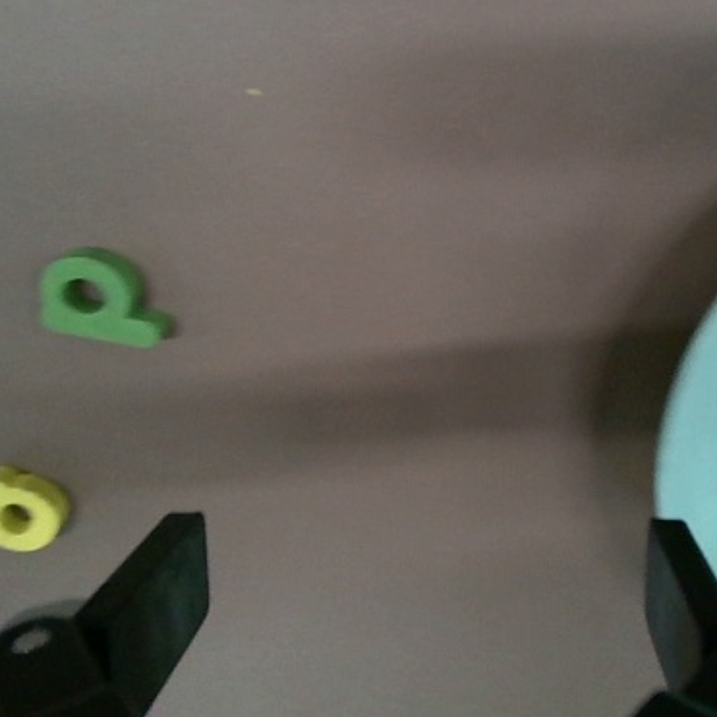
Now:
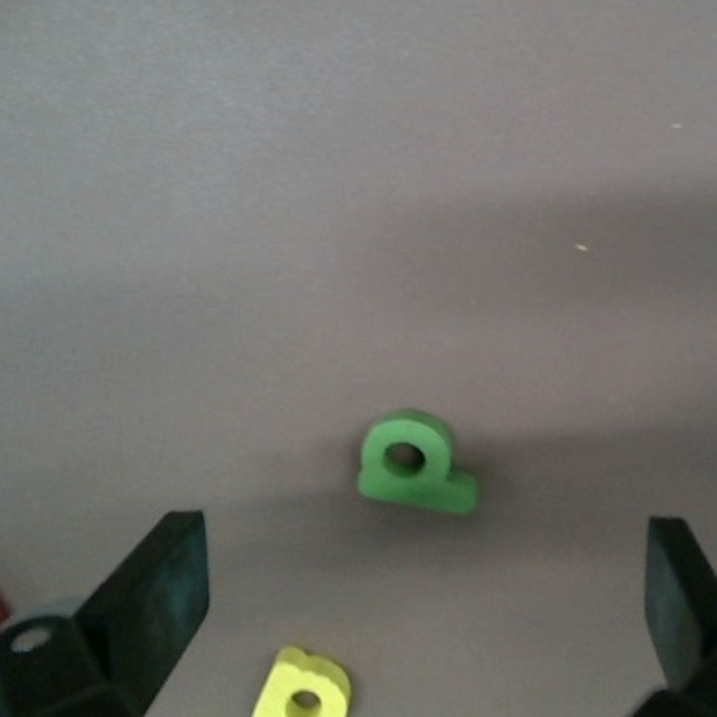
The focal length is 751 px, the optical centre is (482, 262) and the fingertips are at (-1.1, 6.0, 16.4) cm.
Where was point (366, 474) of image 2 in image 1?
[45, 307]
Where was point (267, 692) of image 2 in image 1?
out of view
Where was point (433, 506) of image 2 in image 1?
[113, 340]
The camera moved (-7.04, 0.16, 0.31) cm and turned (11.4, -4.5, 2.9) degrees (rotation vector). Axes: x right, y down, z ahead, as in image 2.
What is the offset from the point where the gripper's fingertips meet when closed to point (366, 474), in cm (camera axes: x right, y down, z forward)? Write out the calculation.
Same point in image 1: (45, 307)
Lens distortion: small
Corrected for the turn = (45, 307) rotated by (-11.4, 4.5, -2.9) degrees = (114, 476)
Disparity in x = 114 - 366 = -252 px
Pixels from centre = 114 - 482 = -368 px
Depth = (focal length * move right - pixels from centre * move ahead) / disparity = (751 * (-7.04) - (-368) * 0.31) / (-252) = (-5287.04 - (-114.08)) / (-252) = -5172.96 / (-252) = 20.5 cm
Right of the camera = (x - centre x) * depth / focal length = (366 - 482) * 20.5 / 751 = -3.2 cm
Down from the camera = (y - centre y) * depth / focal length = (474 - 262) * 20.5 / 751 = 5.8 cm
From the fingertips = (right, down, depth) - fingertips = (-3.2, 5.8, 20.5) - (-1.1, 6.0, 16.4) = (-2.1, -0.2, 4.1) cm
Between the fingers? no
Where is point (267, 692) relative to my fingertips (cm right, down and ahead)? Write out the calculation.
Same point in image 1: out of view, so can't triangulate
Depth by eye: about 21.4 cm
Right of the camera: about -6.2 cm
Down from the camera: about 12.4 cm
From the fingertips = (right, down, depth) - fingertips = (-6.2, 12.4, 21.4) - (-1.1, 6.0, 16.4) = (-5.1, 6.4, 5.0) cm
Between the fingers? no
